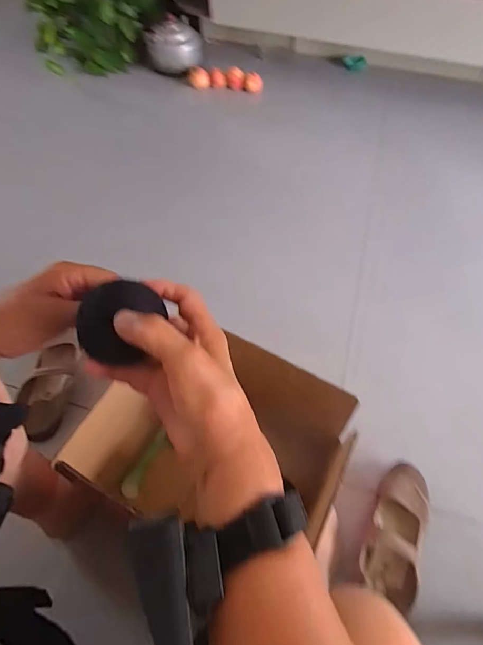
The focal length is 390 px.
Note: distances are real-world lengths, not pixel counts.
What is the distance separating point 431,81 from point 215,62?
927 mm

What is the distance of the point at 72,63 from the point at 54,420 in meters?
1.32

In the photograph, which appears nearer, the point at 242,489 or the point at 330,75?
the point at 242,489

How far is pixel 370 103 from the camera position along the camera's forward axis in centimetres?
128.9

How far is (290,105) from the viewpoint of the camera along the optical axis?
4.680 ft

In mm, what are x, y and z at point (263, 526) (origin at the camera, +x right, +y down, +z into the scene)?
(15, 119, 254)

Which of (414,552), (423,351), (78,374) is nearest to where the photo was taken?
(414,552)

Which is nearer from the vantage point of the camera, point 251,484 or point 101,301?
point 251,484

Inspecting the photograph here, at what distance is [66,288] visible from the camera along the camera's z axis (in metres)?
0.35

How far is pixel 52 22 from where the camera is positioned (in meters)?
1.36

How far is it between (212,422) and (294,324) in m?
0.70

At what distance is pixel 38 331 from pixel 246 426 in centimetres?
19.4

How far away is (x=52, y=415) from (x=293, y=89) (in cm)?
141.0

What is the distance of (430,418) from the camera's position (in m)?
0.88

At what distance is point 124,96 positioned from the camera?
4.843 feet

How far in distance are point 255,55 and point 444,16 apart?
0.80 metres

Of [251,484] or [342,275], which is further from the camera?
[342,275]

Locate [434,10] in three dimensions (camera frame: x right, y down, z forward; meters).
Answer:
(0.580, -0.936, 0.991)

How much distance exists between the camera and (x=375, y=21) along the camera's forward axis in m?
1.07

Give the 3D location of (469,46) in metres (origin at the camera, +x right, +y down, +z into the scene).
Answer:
(0.715, -0.866, 1.043)

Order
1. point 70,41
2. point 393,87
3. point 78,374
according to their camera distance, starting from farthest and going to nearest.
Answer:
1. point 70,41
2. point 393,87
3. point 78,374

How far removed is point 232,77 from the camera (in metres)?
1.31

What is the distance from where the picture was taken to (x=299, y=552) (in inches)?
9.84
